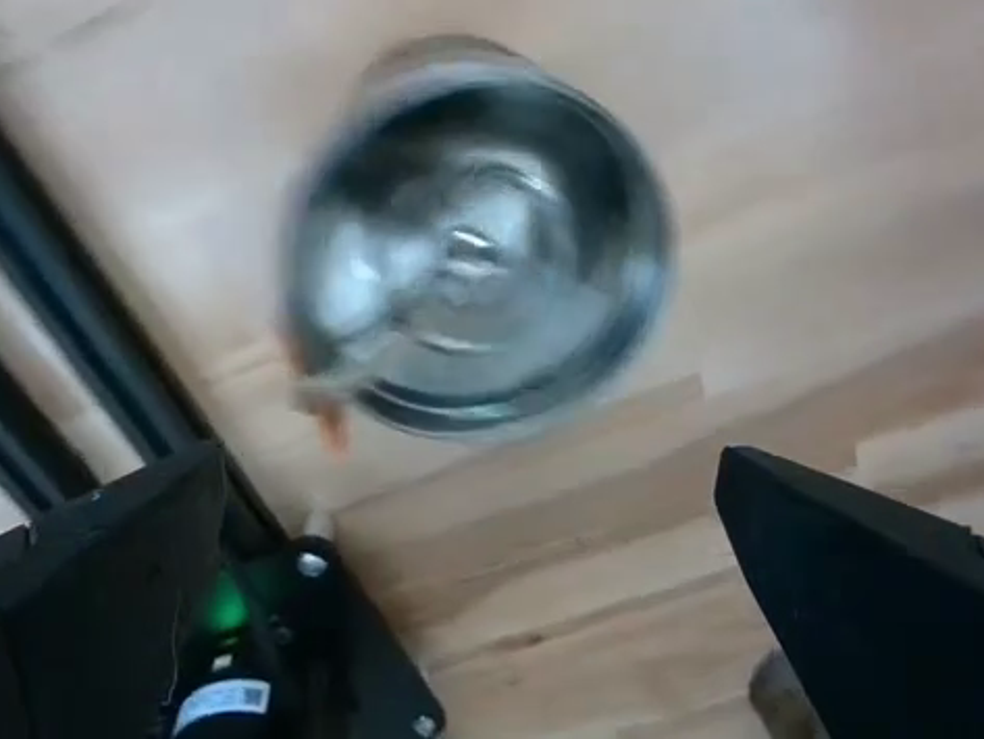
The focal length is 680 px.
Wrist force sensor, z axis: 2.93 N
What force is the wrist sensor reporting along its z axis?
The wrist sensor is reporting 2.93 N along its z axis.
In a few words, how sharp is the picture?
Blurry, apparently from motion
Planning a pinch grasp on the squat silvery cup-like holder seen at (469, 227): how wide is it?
Approx. 7.3 cm.
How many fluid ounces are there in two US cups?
There are 16 US fluid ounces in two US cups.
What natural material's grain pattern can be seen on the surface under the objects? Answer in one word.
Wood
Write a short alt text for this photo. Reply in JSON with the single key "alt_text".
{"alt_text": "A blurry view from above of a shiny, round metal container on a wooden surface, with dark gripper fingers at either side."}
